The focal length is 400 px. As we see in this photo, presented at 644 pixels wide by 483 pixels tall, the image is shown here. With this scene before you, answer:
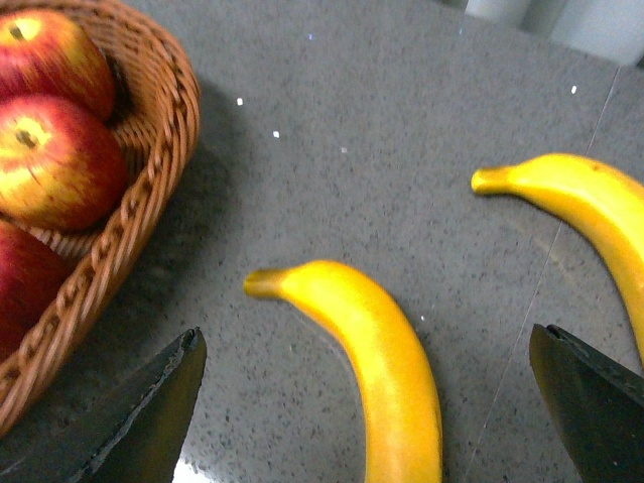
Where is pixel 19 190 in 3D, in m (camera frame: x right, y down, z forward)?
(-0.151, -0.026, 0.200)

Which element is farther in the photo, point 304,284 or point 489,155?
point 489,155

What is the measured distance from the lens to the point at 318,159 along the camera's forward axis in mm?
292

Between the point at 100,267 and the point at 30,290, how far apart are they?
0.038 m

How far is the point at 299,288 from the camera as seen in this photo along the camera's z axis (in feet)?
0.720

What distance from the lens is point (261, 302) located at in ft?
0.797

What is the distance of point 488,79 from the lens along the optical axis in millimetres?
327

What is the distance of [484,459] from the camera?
0.200 metres

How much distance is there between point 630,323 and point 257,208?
0.779 feet

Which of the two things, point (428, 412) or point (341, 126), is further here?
point (341, 126)

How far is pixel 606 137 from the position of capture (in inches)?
11.58

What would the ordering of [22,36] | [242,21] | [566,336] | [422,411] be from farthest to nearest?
[242,21] → [22,36] → [422,411] → [566,336]

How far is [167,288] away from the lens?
0.816 feet

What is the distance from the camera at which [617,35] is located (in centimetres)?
33.0

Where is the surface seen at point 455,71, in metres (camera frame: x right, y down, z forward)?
(0.110, -0.141, 0.332)

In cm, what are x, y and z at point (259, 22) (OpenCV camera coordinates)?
(-5.8, -20.1, 36.9)

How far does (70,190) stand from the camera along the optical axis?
20.9 cm

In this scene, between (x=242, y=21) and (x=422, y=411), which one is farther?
(x=242, y=21)

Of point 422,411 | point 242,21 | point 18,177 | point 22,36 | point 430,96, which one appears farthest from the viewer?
point 242,21

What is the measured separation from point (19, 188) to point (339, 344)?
18.5 cm

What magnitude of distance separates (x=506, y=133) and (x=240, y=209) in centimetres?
20.3

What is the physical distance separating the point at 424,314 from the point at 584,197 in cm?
11.7

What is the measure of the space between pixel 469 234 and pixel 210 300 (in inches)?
6.66
